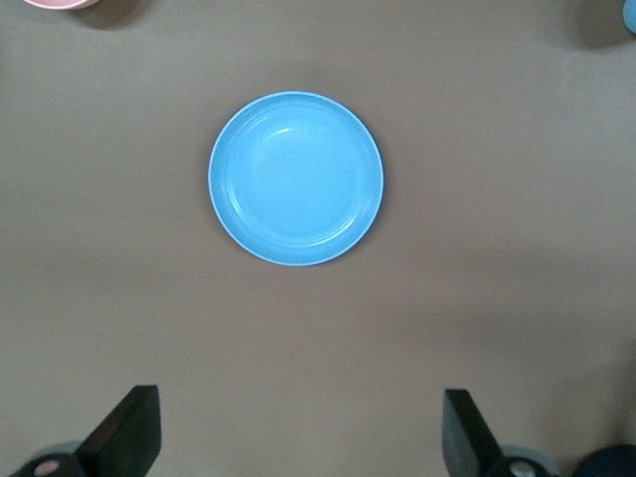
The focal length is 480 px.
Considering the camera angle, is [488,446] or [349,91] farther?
[349,91]

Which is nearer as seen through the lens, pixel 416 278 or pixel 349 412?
pixel 416 278

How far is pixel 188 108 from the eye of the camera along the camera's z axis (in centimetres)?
55.9

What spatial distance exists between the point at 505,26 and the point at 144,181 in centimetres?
45.1

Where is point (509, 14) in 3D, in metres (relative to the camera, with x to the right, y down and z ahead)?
(0.211, -0.247, 0.513)

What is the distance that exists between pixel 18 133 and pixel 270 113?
0.30 meters

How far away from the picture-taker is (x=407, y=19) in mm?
521

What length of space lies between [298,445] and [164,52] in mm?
519

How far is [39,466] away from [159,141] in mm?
505

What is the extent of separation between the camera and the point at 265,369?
0.63 metres

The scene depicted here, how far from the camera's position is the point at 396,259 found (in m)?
0.58

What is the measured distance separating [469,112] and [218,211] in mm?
310

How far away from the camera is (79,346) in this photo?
2.089 feet

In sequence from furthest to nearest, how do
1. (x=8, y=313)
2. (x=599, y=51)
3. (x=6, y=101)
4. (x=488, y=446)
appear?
1. (x=8, y=313)
2. (x=6, y=101)
3. (x=599, y=51)
4. (x=488, y=446)

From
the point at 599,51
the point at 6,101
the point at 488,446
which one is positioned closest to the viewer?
the point at 488,446

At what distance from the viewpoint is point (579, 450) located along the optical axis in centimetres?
62.7

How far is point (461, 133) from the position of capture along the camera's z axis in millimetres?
545

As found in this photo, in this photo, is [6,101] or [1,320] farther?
[1,320]

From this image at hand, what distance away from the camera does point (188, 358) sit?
0.63 m

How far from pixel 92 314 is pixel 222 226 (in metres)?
0.21

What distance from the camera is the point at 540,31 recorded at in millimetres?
515

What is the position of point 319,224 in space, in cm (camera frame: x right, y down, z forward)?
(0.2, -1.7, 57.1)

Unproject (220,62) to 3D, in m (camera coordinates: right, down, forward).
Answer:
(-0.110, -0.200, 0.545)
